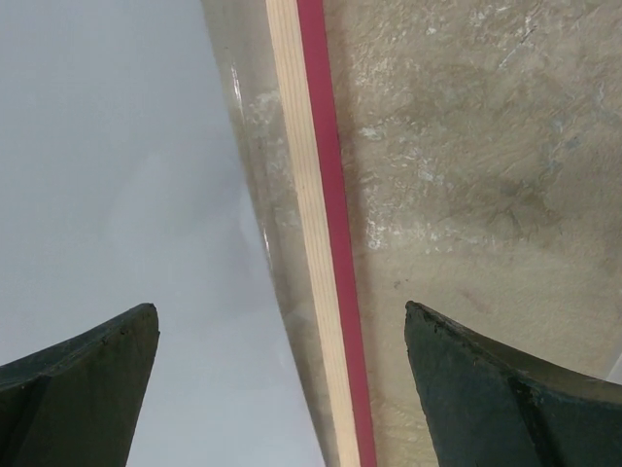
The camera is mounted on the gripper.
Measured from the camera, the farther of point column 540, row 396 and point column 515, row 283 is point column 515, row 283.
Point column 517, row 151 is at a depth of 16cm.
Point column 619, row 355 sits 17cm from the camera.
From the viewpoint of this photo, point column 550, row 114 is 15cm away.
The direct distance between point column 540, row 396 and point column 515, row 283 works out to 12cm.
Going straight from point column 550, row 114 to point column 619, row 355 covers 10cm.
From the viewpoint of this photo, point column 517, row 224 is 17cm away.
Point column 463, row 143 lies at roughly 17cm from the camera.
